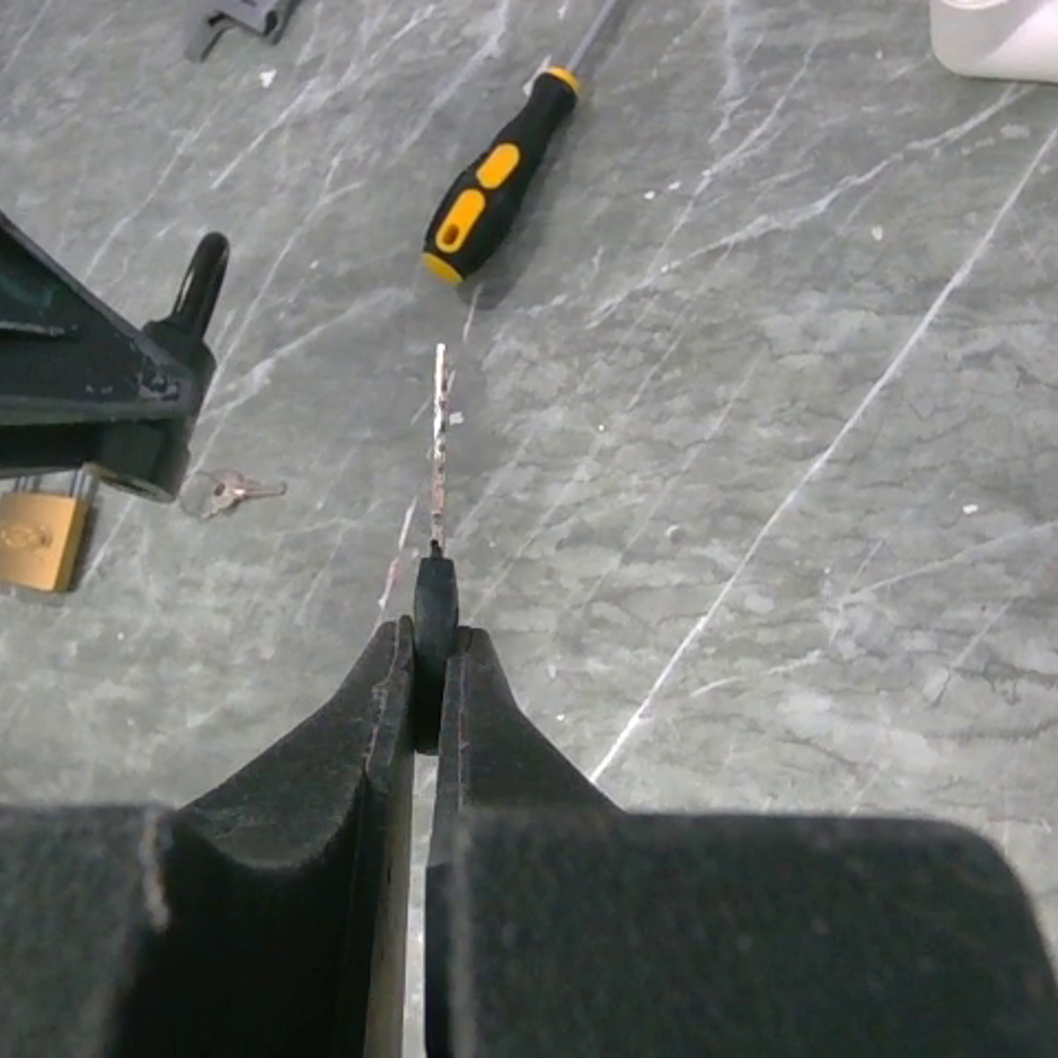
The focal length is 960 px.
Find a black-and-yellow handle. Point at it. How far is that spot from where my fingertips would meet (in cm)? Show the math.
Where the fingertips would meet: at (436, 645), depth ≈ 14.9 cm
Black-and-yellow handle: at (479, 208), depth ≈ 40.1 cm
Ahead = object depth - fingertip depth = 40.1 - 14.9 = 25.2 cm
Right of the fingertips ≈ 0.8 cm
Down from the fingertips ≈ -15.1 cm
Distance = √(ahead² + right² + down²) = √(25.2² + 0.8² + (-15.1)²) = 29.4 cm
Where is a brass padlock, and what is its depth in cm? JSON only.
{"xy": [38, 530], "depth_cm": 50.7}
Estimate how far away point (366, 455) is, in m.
0.432
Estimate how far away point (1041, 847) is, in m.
0.276
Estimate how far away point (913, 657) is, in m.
0.305
